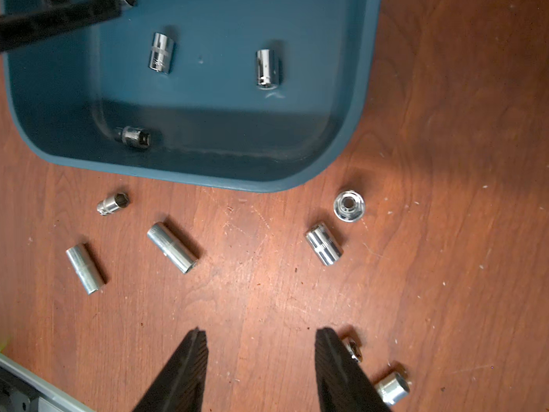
How far does the surface at x=11, y=358 lie from the point of view of this shot? No need to be exact.
=> ~13 inches
If you stretched a string from the surface at x=34, y=96 straight to the surface at x=11, y=358, how long would it be? No need to be exact.
=> ~13 inches
farther from camera: the surface at x=323, y=313 than the surface at x=8, y=240? Reply YES or NO.
=> NO
At what distance from the camera does the surface at x=34, y=96 appear? No need to be exact.
=> ~8 inches
Could you estimate how far the surface at x=419, y=53 is from the camera? No need to be exact.
=> ~6 inches
How far away does the surface at x=257, y=142 sit from the point where this was shot? No need to be exact.
=> ~8 inches
